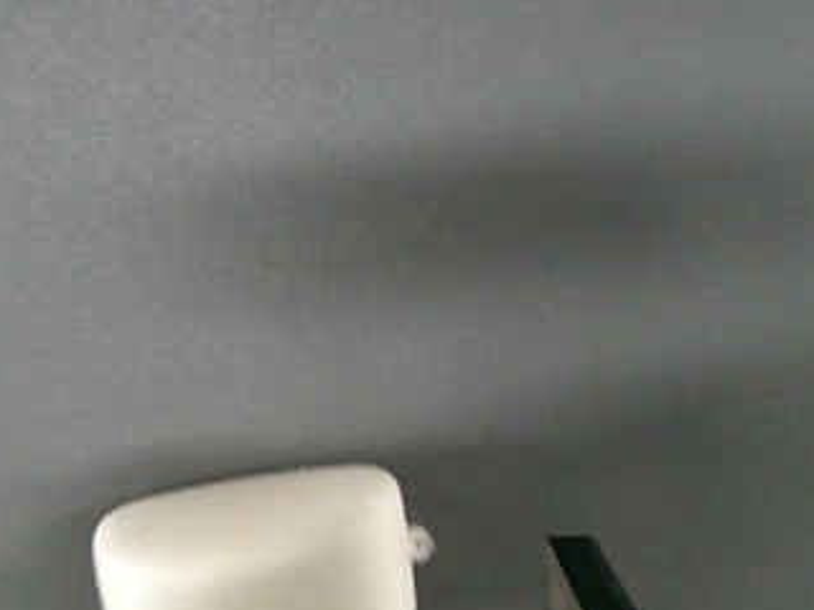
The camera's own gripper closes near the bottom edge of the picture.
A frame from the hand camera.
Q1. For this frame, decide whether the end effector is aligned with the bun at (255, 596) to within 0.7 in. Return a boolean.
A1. True

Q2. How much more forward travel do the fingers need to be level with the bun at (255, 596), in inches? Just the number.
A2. 0.7

